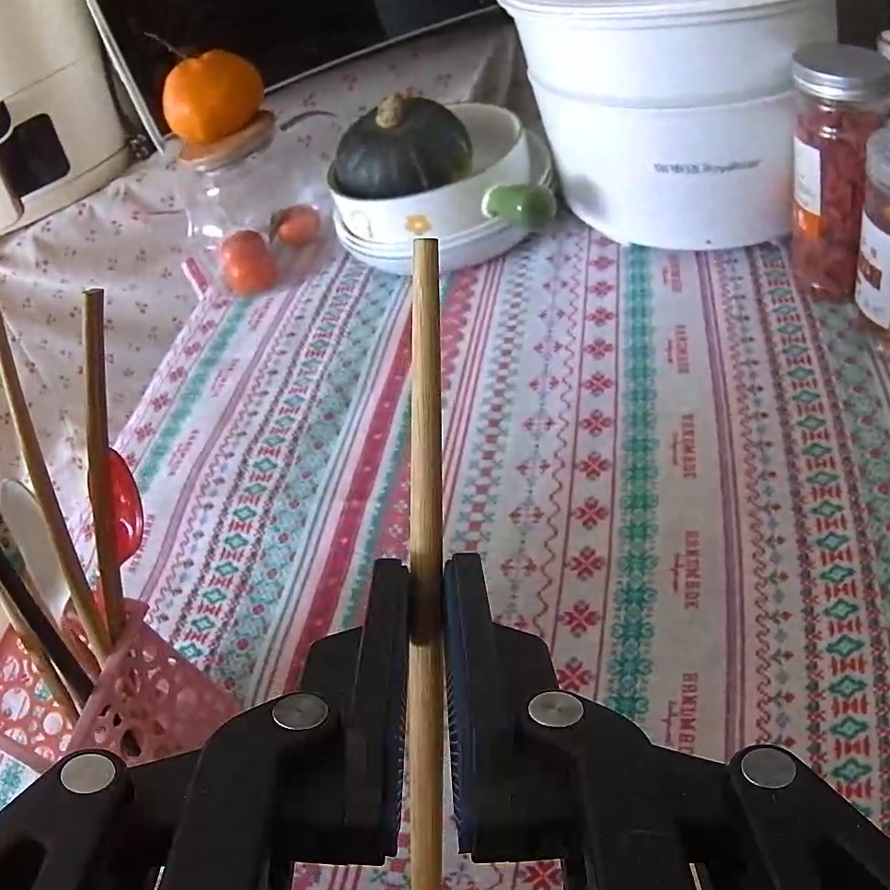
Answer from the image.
- The dark green squash: how wide? Tell me briefly.
- Roughly 9.8 cm.
- What distance is the wooden chopstick @ (32, 451) from the camera at? Tell me briefly.
- 19.0 cm from the camera.
- I'm wondering how far the dark green squash @ (410, 147) is from the wooden chopstick @ (32, 451). Tell me briefly.
- My estimate is 35.1 cm.
